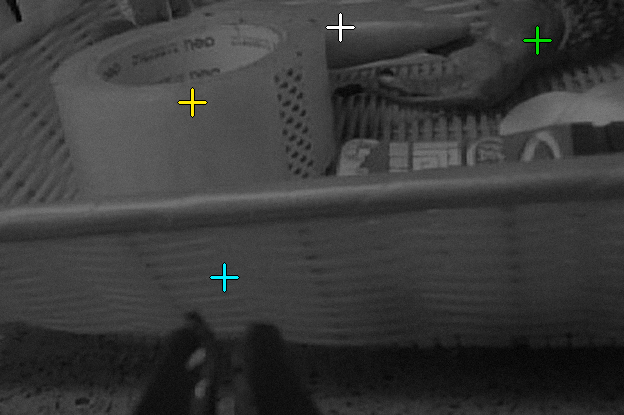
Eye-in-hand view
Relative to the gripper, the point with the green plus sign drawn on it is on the right.
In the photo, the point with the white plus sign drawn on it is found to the right of the gripper.
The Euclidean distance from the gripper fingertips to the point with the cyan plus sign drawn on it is 10.6 cm.
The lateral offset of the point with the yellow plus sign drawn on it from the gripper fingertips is 0.5 cm left.
